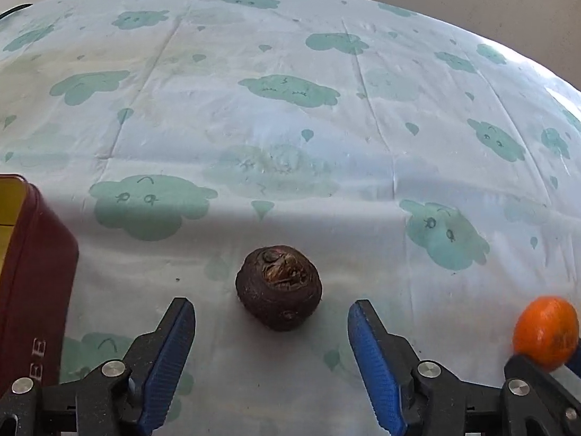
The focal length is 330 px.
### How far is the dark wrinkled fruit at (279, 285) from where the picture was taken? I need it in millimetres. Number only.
126

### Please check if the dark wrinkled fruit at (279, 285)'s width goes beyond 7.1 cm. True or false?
false

